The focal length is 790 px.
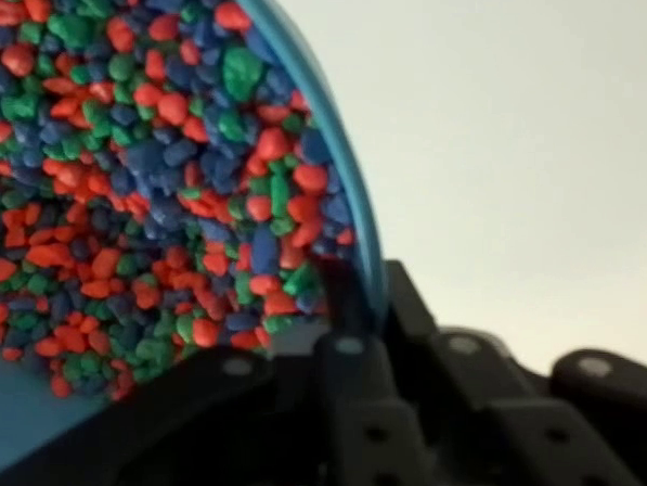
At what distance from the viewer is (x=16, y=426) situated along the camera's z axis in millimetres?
220

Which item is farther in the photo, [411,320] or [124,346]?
[124,346]

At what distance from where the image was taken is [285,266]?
0.595 ft

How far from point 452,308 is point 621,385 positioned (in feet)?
0.742

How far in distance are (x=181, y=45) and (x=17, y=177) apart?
0.066 m

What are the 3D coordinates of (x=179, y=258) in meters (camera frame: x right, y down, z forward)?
(-0.037, 0.004, 0.200)

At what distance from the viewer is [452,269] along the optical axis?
1.106 feet

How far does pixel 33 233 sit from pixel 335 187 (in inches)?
3.68

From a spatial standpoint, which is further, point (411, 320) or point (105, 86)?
point (105, 86)

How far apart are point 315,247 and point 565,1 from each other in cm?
14.0

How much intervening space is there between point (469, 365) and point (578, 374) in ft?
0.050

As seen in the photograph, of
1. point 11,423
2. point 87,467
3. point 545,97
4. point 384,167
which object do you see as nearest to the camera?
point 87,467

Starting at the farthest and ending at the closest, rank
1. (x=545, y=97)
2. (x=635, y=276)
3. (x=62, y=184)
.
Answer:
(x=635, y=276), (x=545, y=97), (x=62, y=184)

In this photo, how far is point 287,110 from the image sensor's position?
16.7 centimetres

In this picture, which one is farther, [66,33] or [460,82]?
[460,82]

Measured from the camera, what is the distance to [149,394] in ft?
0.364

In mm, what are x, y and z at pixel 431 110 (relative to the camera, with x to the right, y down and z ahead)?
(39, -49, 303)

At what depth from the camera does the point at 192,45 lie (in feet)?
0.547

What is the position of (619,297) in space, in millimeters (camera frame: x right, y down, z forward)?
(107, 20, 310)

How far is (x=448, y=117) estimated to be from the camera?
0.302 m

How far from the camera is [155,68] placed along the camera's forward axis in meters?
0.171

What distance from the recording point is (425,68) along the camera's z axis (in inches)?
11.67
